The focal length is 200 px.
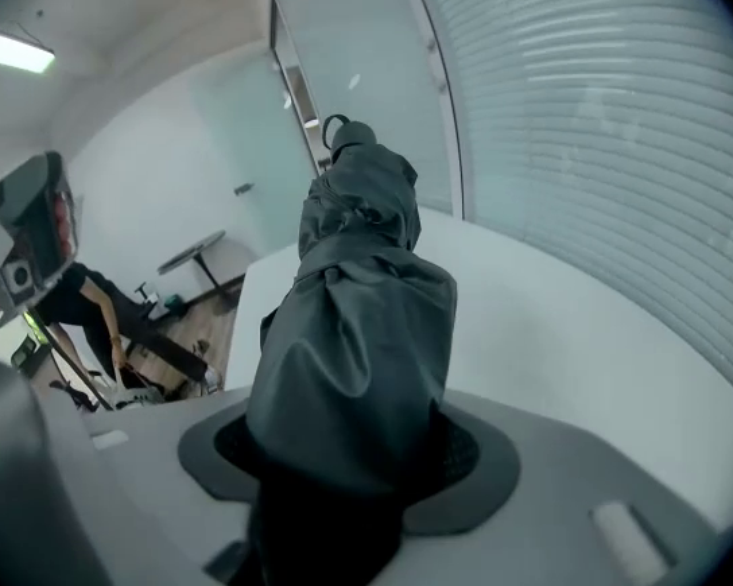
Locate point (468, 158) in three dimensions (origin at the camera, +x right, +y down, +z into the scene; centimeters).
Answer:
(24.2, -31.1, 39.8)

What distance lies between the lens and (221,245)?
203.1 centimetres

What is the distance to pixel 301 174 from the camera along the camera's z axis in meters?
1.984

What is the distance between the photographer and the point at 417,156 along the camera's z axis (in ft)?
1.797

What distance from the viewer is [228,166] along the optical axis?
164.4 centimetres

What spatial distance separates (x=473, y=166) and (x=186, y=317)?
3097 mm

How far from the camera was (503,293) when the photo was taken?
0.944 feet

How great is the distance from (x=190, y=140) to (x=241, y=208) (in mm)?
947

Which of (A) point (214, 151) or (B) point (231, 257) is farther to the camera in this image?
(B) point (231, 257)

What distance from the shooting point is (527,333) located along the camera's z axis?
0.227 metres

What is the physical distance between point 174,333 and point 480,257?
3.047 meters

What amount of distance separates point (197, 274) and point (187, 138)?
1.573 meters

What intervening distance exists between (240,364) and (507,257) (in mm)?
517

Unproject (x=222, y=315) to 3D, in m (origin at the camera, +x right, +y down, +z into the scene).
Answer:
(-1.477, 0.248, 1.816)

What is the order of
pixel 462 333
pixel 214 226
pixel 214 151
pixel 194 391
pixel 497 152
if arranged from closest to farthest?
pixel 462 333 → pixel 497 152 → pixel 194 391 → pixel 214 151 → pixel 214 226

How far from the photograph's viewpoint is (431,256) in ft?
1.343

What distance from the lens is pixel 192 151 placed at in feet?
4.623

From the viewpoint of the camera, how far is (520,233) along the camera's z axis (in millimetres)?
381

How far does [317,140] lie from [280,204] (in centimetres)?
80.5

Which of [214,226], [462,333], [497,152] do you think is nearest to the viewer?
[462,333]

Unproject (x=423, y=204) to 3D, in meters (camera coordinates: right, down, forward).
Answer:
(0.197, -0.299, 0.646)

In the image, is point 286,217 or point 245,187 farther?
point 286,217

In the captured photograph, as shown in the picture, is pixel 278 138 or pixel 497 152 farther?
pixel 278 138
